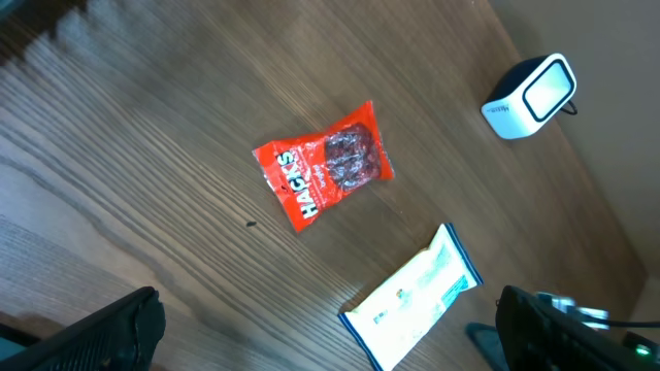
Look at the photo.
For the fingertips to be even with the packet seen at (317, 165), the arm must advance 31 cm.
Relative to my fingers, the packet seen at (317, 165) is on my left.
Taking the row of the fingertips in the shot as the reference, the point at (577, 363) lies below it.
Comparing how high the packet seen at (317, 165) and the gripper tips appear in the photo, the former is higher.
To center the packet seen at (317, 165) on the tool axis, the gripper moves 2 cm left and 9 cm down.
